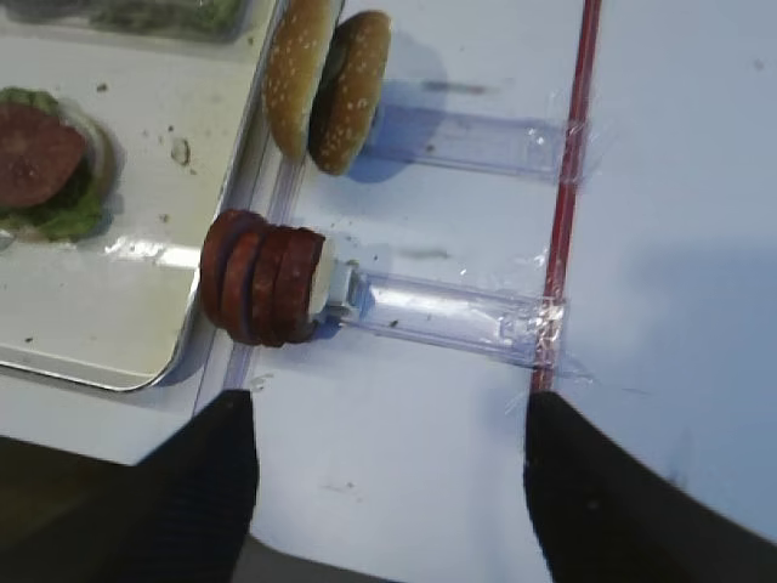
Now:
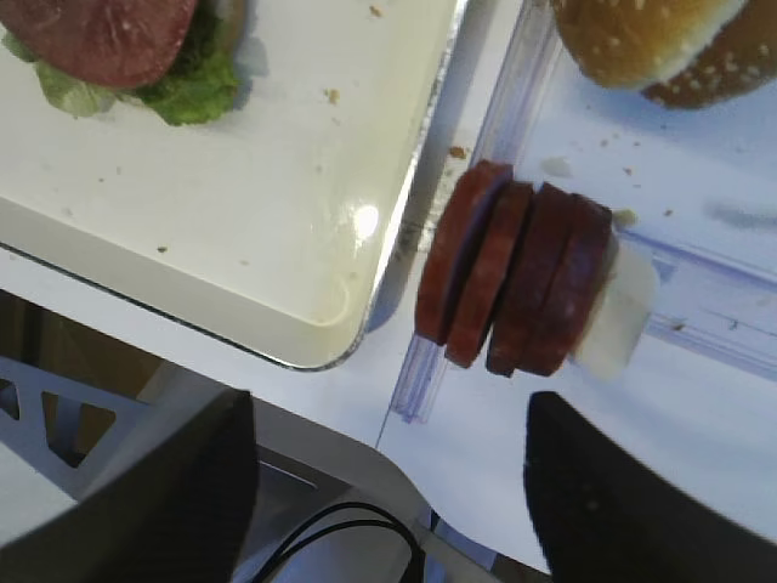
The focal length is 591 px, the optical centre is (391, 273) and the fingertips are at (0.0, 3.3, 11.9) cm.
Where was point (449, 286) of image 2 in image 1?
[218, 269]
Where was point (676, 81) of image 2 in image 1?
[325, 148]
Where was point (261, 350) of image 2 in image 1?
[94, 382]
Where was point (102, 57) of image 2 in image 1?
[13, 189]
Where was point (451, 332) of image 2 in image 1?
[222, 298]
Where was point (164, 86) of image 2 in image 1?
[48, 214]
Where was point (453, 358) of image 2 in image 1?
[228, 322]
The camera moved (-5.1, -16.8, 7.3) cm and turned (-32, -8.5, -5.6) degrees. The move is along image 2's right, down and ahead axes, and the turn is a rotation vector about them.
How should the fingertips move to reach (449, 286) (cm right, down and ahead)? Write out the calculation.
Same point in image 1: (218, 269)
Lens distortion: small
With the camera's turn undone = (218, 269) rotated by (32, 8.5, 5.6) degrees = (308, -112)
Parallax in y = -112 - 286 = -398 px
Pixels from centre = -112 - 273 = -385 px
Depth = (focal length · move down - pixels from centre · move ahead) / parallax = (591 · (-16.8) - (-385) · 7.3) / (-398) = (-9928.8 - (-2810.5)) / (-398) = -7118.3 / (-398) = 17.9 cm
Right of the camera = (x - centre x) · depth / focal length = (449 - 391) · 17.9 / 591 = 1.8 cm
Down from the camera = (y - centre y) · depth / focal length = (286 - 273) · 17.9 / 591 = 0.4 cm
From the fingertips = (right, down, depth) - fingertips = (1.8, 0.4, 17.9) - (0.0, 3.3, 11.9) = (1.8, -2.9, 6.0) cm
Would closing now pinch that exact spot? no
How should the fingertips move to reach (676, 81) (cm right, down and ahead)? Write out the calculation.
Same point in image 1: (325, 148)
Lens distortion: small
With the camera's turn undone = (325, 148) rotated by (32, 8.5, 5.6) degrees = (445, -299)
Parallax in y = -299 - 81 = -380 px
Pixels from centre = -299 - 273 = -572 px
Depth = (focal length · move down - pixels from centre · move ahead) / parallax = (591 · (-16.8) - (-572) · 7.3) / (-380) = (-9928.8 - (-4175.6)) / (-380) = -5753.2 / (-380) = 15.1 cm
Right of the camera = (x - centre x) · depth / focal length = (676 - 391) · 15.1 / 591 = 7.3 cm
Down from the camera = (y - centre y) · depth / focal length = (81 - 273) · 15.1 / 591 = -4.9 cm
From the fingertips = (right, down, depth) - fingertips = (7.3, -4.9, 15.1) - (0.0, 3.3, 11.9) = (7.3, -8.2, 3.2) cm
Would closing now pinch that exact spot? no
